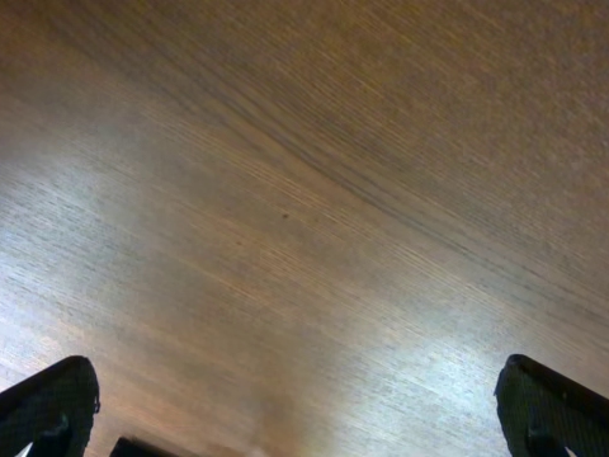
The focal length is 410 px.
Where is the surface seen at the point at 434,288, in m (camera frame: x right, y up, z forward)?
(0.090, -0.042, 0.284)

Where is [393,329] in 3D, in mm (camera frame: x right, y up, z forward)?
(65, -74, 302)

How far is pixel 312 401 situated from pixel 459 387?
0.388 ft

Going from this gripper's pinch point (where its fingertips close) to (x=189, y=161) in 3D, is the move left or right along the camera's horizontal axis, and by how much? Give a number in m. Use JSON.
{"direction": "left", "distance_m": 0.072}

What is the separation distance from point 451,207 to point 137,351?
10.59 inches

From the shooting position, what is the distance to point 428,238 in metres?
0.268

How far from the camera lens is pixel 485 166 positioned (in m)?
0.245

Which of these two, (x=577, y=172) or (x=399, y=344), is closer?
(x=577, y=172)

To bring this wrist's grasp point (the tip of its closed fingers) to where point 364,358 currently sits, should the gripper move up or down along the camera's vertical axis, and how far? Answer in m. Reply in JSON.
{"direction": "down", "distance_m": 0.066}

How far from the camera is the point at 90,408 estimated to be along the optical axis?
9.4cm

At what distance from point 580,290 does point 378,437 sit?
201mm

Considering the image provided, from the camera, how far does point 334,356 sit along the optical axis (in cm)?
31.9

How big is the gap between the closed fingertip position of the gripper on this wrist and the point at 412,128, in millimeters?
183

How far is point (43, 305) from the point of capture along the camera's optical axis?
0.328 m

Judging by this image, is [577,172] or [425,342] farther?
[425,342]

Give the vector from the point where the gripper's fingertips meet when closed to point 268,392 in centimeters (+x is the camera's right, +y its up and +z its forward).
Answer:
(-2.9, -10.4, 24.9)

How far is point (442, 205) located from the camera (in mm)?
258

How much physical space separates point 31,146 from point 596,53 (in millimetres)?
341

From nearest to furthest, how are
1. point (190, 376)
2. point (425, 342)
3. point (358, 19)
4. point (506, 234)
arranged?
point (358, 19)
point (506, 234)
point (425, 342)
point (190, 376)

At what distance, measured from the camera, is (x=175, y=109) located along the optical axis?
249 mm

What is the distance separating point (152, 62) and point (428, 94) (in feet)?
0.523

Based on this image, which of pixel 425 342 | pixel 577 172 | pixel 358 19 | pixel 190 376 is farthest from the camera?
pixel 190 376

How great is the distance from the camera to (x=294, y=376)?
1.090ft

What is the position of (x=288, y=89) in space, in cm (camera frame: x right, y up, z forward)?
(-0.9, 8.0, 23.7)

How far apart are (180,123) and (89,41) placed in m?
0.068

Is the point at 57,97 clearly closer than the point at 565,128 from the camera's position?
No

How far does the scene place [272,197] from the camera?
0.878 feet
